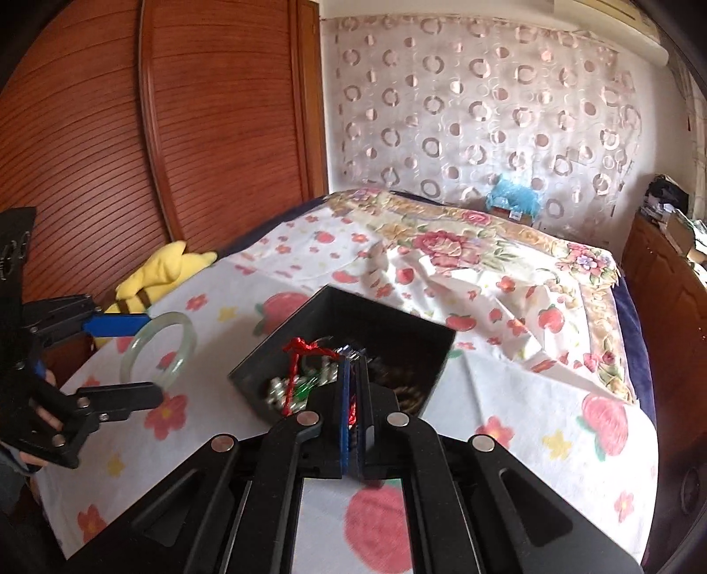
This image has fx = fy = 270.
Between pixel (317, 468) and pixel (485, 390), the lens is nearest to pixel (317, 468).
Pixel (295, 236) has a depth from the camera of ninety-one centimetres.
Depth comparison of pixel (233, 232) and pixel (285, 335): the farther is pixel (233, 232).
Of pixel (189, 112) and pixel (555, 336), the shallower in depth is pixel (555, 336).
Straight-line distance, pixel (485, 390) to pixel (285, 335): eighteen centimetres.
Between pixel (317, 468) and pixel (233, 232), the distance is one hundred three centimetres.
